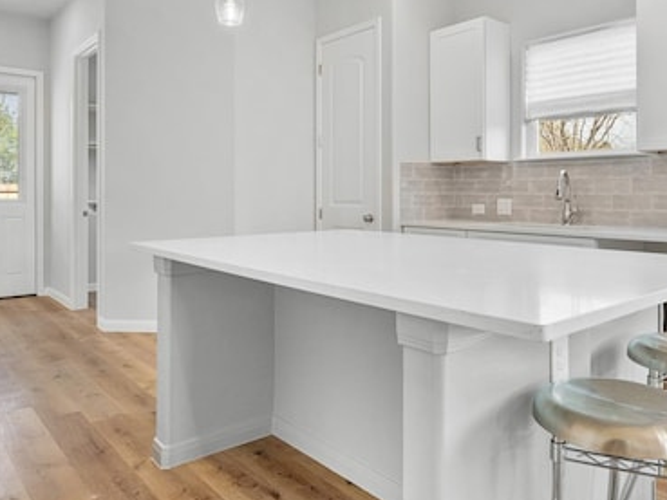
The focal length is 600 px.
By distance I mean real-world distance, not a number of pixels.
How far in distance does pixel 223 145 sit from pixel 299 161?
0.62 m

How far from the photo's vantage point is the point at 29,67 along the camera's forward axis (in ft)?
19.8

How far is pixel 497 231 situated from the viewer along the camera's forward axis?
3597mm

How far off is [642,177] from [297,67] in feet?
8.87

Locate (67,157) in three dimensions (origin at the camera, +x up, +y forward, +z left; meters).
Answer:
(0.86, 5.63, 2.42)

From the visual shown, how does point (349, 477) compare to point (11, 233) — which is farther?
point (11, 233)

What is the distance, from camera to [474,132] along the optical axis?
3.99 meters

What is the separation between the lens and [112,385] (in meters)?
3.47

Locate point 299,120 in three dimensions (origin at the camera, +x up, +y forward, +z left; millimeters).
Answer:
(1054, 4806, 270)

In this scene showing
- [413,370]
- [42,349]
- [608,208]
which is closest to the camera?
[413,370]

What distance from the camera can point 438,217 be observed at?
4.47 metres

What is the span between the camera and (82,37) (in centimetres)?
517

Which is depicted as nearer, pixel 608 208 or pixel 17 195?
pixel 608 208

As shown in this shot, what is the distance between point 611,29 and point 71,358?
13.0ft

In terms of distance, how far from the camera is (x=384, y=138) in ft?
13.7

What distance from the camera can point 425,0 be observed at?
13.9 ft

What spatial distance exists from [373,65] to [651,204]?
2.04 metres

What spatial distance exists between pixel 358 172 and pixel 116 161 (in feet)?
6.05

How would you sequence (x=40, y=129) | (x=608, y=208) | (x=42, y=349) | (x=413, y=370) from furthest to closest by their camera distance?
(x=40, y=129), (x=42, y=349), (x=608, y=208), (x=413, y=370)

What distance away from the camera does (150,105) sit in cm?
460

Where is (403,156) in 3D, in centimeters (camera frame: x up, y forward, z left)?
(67, 420, -50)

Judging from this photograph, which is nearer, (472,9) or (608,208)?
(608,208)

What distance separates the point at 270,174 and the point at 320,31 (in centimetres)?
122
